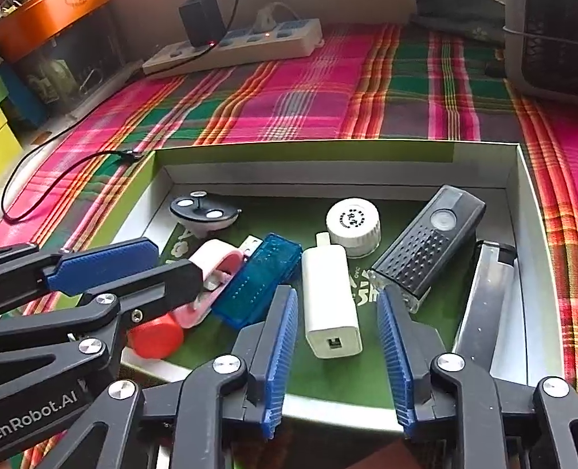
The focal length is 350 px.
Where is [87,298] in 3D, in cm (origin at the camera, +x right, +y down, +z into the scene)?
(-7.2, 2.4, 11.0)

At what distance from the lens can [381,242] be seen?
18.2 cm

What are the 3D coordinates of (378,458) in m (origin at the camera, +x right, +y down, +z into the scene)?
(0.029, 0.081, 0.104)

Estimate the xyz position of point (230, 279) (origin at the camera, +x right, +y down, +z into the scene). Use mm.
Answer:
(-29, 22, 173)

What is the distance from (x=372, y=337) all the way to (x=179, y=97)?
1.153 feet

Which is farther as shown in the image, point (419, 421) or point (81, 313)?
point (81, 313)

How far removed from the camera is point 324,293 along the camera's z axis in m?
0.136

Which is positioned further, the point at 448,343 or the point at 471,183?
the point at 471,183

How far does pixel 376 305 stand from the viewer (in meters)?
0.162

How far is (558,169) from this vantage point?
7.13 inches

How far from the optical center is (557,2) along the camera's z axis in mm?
160

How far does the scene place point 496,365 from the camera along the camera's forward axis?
0.413 feet

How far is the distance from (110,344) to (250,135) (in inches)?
8.75

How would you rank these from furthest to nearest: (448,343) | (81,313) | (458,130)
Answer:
(458,130)
(448,343)
(81,313)

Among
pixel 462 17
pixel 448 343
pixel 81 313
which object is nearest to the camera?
pixel 81 313

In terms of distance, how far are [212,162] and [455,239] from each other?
0.530ft

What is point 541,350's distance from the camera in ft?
0.364

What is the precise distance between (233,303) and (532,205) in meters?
0.150

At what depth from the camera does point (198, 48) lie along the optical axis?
1.366 feet

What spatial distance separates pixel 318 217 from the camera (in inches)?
8.06

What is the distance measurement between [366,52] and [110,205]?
0.306 meters

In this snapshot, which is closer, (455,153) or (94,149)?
(455,153)

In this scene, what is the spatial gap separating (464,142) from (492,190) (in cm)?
3.8
